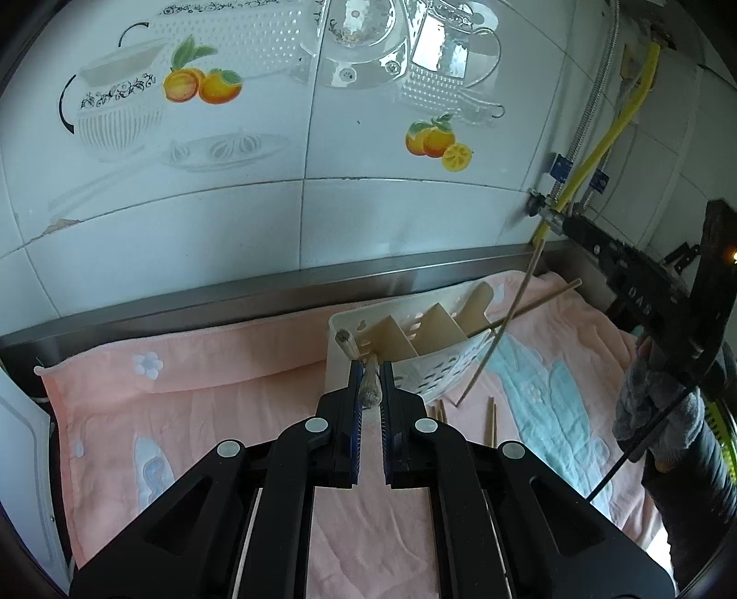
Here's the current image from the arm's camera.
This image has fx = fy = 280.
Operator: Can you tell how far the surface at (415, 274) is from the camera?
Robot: 14.7 in
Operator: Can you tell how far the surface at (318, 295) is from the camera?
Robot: 12.6 in
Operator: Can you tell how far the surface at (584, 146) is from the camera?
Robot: 14.0 in
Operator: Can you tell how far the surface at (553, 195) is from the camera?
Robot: 14.6 in
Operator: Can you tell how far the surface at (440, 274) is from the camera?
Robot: 15.6 in
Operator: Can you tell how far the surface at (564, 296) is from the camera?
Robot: 20.7 in
